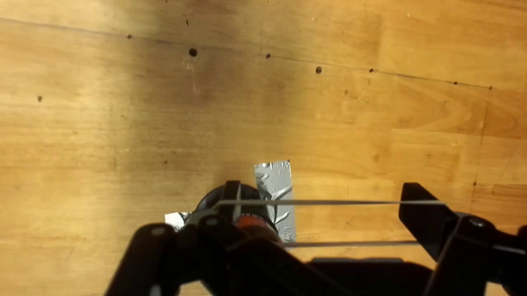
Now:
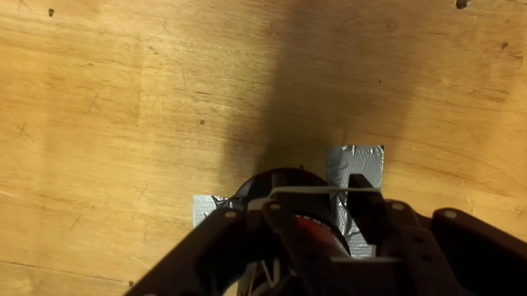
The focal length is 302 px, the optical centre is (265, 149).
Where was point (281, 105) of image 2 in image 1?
[220, 143]
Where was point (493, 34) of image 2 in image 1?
[339, 86]
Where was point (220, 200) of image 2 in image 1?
[185, 214]
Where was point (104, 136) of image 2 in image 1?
[90, 183]
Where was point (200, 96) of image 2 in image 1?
[162, 144]
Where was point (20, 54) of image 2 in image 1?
[15, 130]
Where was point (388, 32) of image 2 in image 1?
[280, 90]
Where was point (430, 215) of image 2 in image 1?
[324, 199]
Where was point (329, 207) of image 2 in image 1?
[261, 205]
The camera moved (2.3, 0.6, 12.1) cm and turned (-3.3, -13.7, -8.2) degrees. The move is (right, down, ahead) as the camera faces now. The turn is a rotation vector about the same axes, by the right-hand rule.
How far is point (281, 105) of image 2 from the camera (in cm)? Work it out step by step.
In image 1: (220, 143)
Lens distortion: small
Corrected for the turn = (220, 143) rotated by (3.3, 13.7, 8.2) degrees = (295, 124)
Parallax in y = 124 - 105 = 19 px
Pixels from centre = 124 - 149 = -25 px
Depth = (focal length * move down - pixels from centre * move ahead) / parallax = (302 * 0.6 - (-25) * 12.1) / 19 = (181.2 - (-302.5)) / 19 = 483.7 / 19 = 25.5 cm
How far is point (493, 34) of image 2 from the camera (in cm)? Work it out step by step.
In image 1: (339, 86)
Lens distortion: small
Corrected for the turn = (339, 86) rotated by (3.3, 13.7, 8.2) degrees = (434, 78)
Parallax in x = 434 - 493 = -59 px
Pixels from centre = 434 - 265 = 169 px
Depth = (focal length * move right - pixels from centre * move ahead) / parallax = (302 * 2.3 - 169 * 12.1) / (-59) = (694.6 - 2044.9) / (-59) = -1350.3 / (-59) = 22.9 cm
